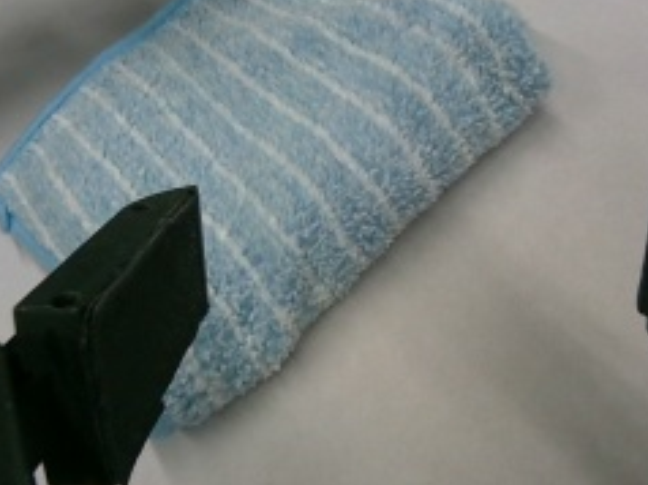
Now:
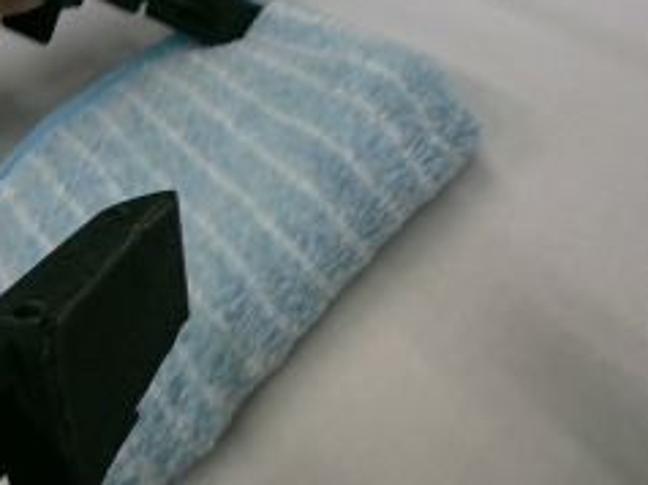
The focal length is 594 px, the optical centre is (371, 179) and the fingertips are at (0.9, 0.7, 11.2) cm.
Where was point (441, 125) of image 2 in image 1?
[518, 76]
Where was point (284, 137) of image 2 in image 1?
[356, 71]
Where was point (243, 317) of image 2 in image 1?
[316, 243]
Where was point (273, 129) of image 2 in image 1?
[340, 59]
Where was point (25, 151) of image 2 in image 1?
[81, 84]
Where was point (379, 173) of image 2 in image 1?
[455, 115]
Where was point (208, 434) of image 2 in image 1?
[274, 356]
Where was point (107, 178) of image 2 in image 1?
[167, 110]
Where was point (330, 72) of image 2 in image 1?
[406, 8]
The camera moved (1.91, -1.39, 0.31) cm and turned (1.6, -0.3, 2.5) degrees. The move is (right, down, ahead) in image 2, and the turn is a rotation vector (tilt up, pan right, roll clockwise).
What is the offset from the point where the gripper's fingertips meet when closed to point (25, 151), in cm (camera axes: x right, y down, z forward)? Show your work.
Match in image 1: (81, 84)
Lens distortion: small
Corrected for the turn = (81, 84) rotated by (-1.6, 0.3, -2.5) degrees = (82, 114)
Disparity in x = 82 − 25 = 57 px
Pixels from centre = 82 − 371 = -289 px
Depth = (focal length × move right − pixels from centre × move ahead) / disparity = (594 × 1.91 − (-289) × 0.31) / 57 = (1134.54 − (-89.59)) / 57 = 1224.13 / 57 = 21.5 cm
Right of the camera = (x − centre x) × depth / focal length = (25 − 371) × 21.5 / 594 = -12.5 cm
Down from the camera = (y − centre y) × depth / focal length = (151 − 179) × 21.5 / 594 = -1.0 cm
From the fingertips = (right, down, depth) − fingertips = (-12.5, -1.0, 21.5) − (0.9, 0.7, 11.2) = (-13.4, -1.7, 10.3) cm
Between the fingers? no
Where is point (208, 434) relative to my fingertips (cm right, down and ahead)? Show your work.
Match in image 1: (274, 356)
Lens distortion: small
Corrected for the turn = (274, 356) rotated by (-1.6, 0.3, -2.5) degrees = (285, 378)
Disparity in x = 285 − 208 = 77 px
Pixels from centre = 285 − 371 = -86 px
Depth = (focal length × move right − pixels from centre × move ahead) / disparity = (594 × 1.91 − (-86) × 0.31) / 77 = (1134.54 − (-26.66)) / 77 = 1161.2 / 77 = 15.1 cm
Right of the camera = (x − centre x) × depth / focal length = (208 − 371) × 15.1 / 594 = -4.1 cm
Down from the camera = (y − centre y) × depth / focal length = (434 − 179) × 15.1 / 594 = 6.5 cm
From the fingertips = (right, down, depth) − fingertips = (-4.1, 6.5, 15.1) − (0.9, 0.7, 11.2) = (-5.0, 5.8, 3.9) cm
Between the fingers? no
